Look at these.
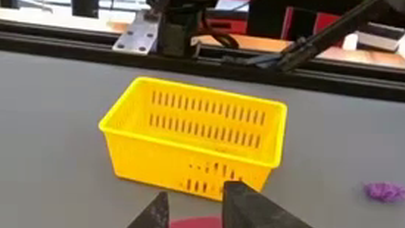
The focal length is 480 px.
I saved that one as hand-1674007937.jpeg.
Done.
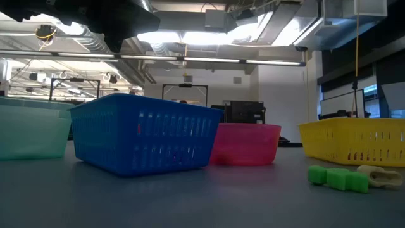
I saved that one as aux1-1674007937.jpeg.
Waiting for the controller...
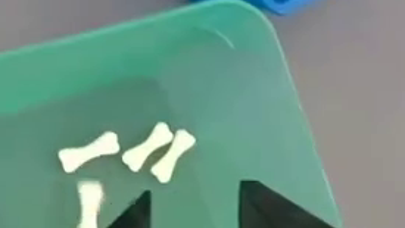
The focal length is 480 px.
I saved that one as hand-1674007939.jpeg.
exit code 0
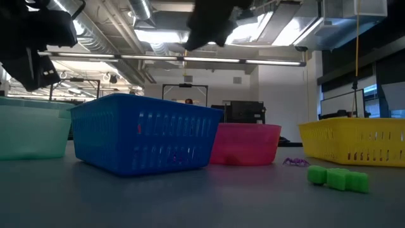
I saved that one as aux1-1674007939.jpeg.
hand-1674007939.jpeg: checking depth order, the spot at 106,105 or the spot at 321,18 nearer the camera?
The spot at 106,105 is closer to the camera.
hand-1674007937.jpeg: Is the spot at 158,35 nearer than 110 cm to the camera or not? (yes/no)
yes
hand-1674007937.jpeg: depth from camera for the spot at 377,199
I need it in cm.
Somewhere near 45.6 cm.
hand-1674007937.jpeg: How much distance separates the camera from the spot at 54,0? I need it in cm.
Roughly 292.2 cm.
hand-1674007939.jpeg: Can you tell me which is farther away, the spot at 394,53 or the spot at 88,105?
The spot at 394,53.
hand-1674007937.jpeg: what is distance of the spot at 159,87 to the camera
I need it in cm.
49.2 cm.
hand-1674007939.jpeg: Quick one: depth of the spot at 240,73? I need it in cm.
Approximately 19.1 cm.
